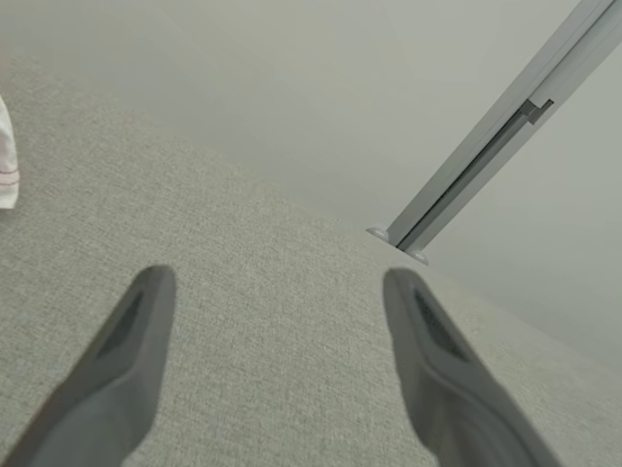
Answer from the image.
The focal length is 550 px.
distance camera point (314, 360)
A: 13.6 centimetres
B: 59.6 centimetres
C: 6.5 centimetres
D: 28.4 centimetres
D
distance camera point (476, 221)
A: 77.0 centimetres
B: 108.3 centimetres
A
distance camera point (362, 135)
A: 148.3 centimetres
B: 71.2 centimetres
B
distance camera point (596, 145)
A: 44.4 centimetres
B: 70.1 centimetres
B
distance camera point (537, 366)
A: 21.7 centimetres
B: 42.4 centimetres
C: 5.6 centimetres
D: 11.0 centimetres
B
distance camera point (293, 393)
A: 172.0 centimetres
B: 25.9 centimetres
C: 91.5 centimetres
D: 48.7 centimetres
B
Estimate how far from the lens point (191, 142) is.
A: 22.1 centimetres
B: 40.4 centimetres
B
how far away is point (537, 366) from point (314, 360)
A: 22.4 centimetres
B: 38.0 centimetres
A
